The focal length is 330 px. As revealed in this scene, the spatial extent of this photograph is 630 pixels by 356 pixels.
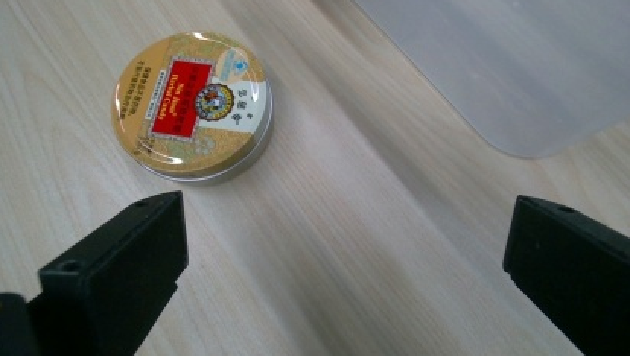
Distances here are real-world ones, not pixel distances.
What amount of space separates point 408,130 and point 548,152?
68 mm

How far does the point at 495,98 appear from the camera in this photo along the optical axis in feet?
0.550

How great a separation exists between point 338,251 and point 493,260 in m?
0.069

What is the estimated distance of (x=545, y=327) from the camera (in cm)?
13.9

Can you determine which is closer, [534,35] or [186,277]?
[186,277]

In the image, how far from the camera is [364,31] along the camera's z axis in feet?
0.588

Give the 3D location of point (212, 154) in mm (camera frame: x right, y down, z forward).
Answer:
(-43, -10, 138)

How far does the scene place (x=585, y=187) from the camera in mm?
155

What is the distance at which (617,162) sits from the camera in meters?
0.158

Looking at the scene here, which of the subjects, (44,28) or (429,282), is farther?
(44,28)

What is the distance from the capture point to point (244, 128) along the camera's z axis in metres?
0.141

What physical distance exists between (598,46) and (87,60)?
0.274 metres

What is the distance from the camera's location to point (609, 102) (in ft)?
0.545

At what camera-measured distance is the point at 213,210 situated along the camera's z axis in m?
0.155

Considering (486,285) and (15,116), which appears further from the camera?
(15,116)

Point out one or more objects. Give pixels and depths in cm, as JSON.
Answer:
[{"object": "tin", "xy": [195, 107], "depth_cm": 14.4}]

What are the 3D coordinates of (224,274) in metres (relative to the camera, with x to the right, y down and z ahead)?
(-0.040, 0.043, 0.147)

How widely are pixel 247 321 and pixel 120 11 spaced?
0.600 ft
